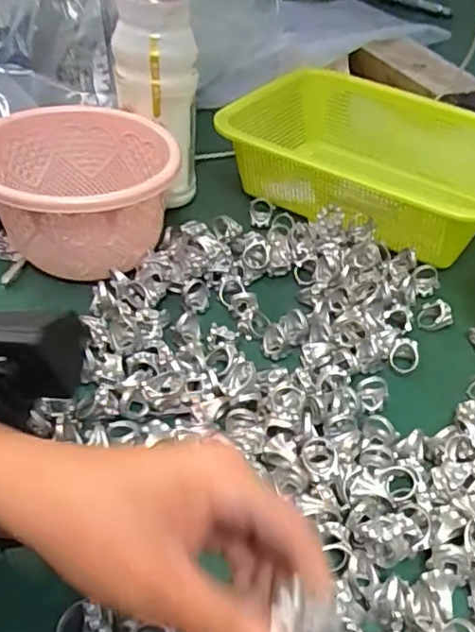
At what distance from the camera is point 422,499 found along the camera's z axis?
325 mm

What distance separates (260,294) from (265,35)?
39.6 centimetres

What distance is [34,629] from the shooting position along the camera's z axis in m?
0.29

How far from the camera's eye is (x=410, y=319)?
459mm

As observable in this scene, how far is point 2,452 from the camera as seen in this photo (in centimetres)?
20.6

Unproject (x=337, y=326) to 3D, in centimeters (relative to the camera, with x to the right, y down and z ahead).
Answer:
(7.4, 0.8, 44.5)

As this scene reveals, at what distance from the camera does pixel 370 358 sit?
0.43 meters

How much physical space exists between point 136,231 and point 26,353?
0.829 ft

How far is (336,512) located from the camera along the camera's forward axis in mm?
321

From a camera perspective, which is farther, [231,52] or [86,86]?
[231,52]

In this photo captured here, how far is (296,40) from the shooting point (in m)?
0.80

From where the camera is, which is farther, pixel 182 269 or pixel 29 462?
pixel 182 269

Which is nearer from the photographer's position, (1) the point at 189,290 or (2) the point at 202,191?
(1) the point at 189,290

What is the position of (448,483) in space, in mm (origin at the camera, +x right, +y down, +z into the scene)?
(123, 98, 335)

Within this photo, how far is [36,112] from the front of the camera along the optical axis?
1.694 feet

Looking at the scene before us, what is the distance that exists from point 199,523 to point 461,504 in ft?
0.67

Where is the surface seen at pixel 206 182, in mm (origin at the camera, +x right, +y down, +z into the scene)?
(-29, -133, 647)

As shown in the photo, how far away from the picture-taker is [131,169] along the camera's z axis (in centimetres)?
54.1

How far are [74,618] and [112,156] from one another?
1.232ft

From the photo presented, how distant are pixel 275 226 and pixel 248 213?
0.06m

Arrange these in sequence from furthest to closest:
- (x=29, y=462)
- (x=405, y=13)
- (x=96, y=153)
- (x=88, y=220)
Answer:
(x=405, y=13)
(x=96, y=153)
(x=88, y=220)
(x=29, y=462)

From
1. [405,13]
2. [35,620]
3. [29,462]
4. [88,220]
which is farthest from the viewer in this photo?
[405,13]

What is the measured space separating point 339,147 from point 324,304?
0.953 ft
